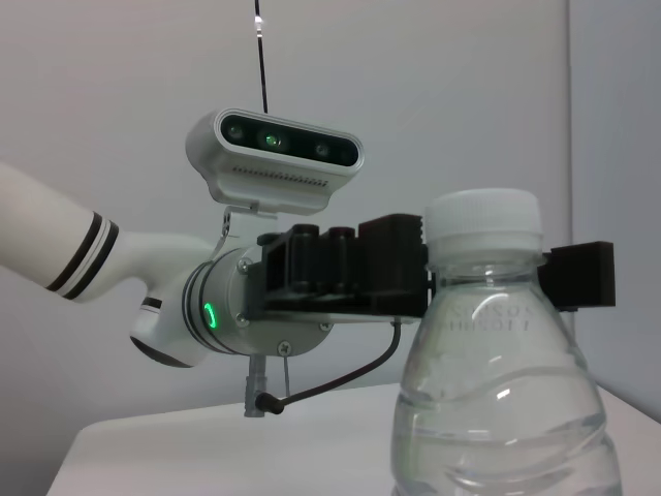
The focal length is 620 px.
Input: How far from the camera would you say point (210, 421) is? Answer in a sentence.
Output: Point (210, 421) sits about 705 millimetres away.
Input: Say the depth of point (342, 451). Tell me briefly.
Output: Estimated at 621 millimetres.
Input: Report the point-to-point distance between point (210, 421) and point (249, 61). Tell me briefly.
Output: Looks like 408 millimetres.
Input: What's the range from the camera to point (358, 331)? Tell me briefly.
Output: Around 783 millimetres.
